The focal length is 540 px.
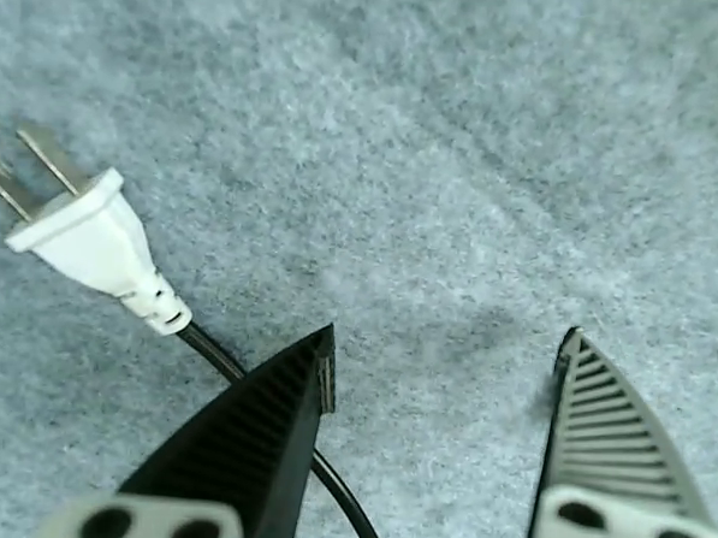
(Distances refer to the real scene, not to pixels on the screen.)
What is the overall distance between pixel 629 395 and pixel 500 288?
37 millimetres

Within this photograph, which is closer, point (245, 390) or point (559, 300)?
point (245, 390)

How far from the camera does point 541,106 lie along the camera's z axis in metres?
0.102

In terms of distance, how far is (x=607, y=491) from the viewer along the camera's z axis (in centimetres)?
7.9

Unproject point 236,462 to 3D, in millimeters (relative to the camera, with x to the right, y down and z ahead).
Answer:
(-20, 31, 88)

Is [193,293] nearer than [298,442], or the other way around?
[298,442]

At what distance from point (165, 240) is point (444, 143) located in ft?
0.215

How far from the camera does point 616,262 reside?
12.2cm

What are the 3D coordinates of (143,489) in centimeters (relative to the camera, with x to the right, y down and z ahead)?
(-3.2, 3.2, 8.0)

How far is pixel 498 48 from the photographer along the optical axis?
0.097 metres

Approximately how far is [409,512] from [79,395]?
0.361 feet

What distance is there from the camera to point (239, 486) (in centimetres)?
8.3

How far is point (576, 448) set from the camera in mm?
89

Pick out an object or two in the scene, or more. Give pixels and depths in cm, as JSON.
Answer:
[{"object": "loose plug", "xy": [89, 236], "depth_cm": 10.9}]

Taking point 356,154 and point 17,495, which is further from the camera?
point 17,495

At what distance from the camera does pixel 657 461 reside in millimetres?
85

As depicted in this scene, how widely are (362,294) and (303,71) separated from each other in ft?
0.174

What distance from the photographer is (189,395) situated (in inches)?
6.07
